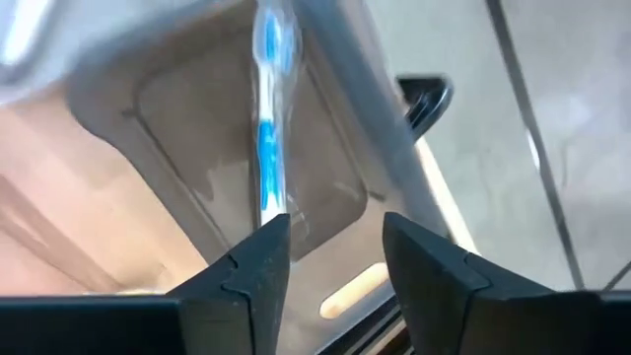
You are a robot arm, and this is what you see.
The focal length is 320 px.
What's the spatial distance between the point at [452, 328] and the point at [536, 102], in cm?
Close to 191.0 centimetres.
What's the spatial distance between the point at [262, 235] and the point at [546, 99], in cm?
Close to 197.6 centimetres.
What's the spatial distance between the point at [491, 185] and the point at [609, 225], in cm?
Close to 117.7 centimetres.
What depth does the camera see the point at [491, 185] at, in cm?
155.0 centimetres.
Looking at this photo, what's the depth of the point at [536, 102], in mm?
1588 millimetres or so.
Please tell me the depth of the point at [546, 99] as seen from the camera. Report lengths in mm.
Estimated at 1610 millimetres.
